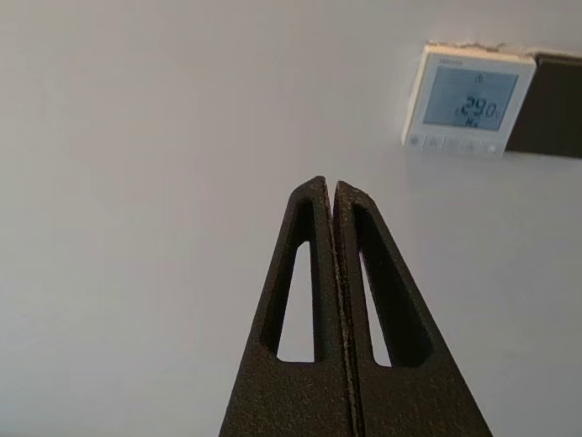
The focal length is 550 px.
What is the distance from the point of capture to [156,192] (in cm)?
49.5

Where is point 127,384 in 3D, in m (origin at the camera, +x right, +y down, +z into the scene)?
(-0.200, 0.203, 0.666)

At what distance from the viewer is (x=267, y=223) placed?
0.52 meters

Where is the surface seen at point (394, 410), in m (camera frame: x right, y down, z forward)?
(0.015, 0.027, 0.077)

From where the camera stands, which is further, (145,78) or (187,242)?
(187,242)

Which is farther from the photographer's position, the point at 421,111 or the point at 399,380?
the point at 421,111

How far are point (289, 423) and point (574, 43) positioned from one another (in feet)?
1.43

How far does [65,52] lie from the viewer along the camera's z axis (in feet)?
1.35

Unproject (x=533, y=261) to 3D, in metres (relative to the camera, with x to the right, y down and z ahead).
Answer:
(0.245, 0.043, 0.553)

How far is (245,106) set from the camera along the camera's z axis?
17.50 inches

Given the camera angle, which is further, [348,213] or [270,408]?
[348,213]

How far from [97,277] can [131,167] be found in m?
0.14

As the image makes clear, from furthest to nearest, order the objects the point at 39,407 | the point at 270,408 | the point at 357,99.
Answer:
the point at 39,407, the point at 357,99, the point at 270,408

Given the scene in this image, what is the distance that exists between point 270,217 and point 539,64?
25.9cm

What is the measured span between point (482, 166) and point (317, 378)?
1.443 feet

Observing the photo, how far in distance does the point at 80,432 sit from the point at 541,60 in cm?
69.9

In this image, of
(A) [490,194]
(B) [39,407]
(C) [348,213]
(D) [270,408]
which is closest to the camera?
(D) [270,408]

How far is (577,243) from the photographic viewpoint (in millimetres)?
539

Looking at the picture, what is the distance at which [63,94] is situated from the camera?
0.43 meters

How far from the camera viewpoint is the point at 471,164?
0.48 m

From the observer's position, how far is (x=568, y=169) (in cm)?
48.6

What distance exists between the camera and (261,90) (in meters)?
0.44

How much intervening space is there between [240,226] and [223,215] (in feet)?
0.07
